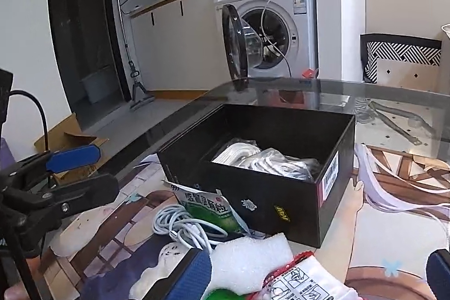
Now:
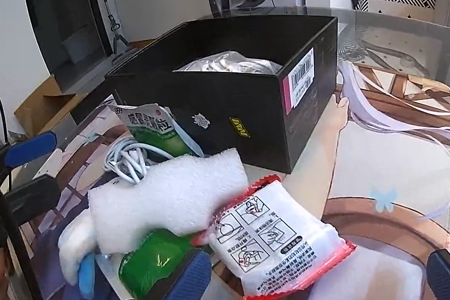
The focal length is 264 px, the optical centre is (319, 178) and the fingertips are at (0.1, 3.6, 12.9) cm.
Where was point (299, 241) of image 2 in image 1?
[331, 299]
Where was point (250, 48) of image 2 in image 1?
[281, 135]
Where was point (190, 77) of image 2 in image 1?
[242, 173]
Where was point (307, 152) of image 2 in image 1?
[332, 230]
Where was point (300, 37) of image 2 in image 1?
[326, 136]
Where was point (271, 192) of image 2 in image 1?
[309, 265]
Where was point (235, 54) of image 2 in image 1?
[277, 153]
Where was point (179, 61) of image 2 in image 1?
[216, 137]
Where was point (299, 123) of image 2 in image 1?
[327, 209]
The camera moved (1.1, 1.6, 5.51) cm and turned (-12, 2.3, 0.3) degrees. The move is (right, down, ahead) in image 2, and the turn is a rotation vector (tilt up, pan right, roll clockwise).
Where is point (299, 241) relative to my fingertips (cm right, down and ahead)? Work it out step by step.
In image 1: (331, 299)
Lens distortion: too large to triangulate
Depth ≈ 11.8 cm
Right of the camera = (x - centre x) · depth / focal length = (299 - 319) · 11.8 / 264 = -0.9 cm
Down from the camera = (y - centre y) · depth / focal length = (241 - 178) · 11.8 / 264 = 2.8 cm
Offset = (right, down, depth) - fingertips = (-0.9, 2.8, 11.8) - (0.1, 3.6, 12.9) = (-1.0, -0.8, -1.1) cm
Between the fingers? maybe
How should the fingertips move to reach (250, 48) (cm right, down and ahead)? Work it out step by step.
In image 1: (281, 135)
Lens distortion: too large to triangulate
Depth ≈ 23.1 cm
Right of the camera ≈ -6.8 cm
Down from the camera ≈ -12.9 cm
Offset = (right, down, depth) - fingertips = (-6.8, -12.9, 23.1) - (0.1, 3.6, 12.9) = (-6.9, -16.5, 10.2) cm
Between the fingers? no
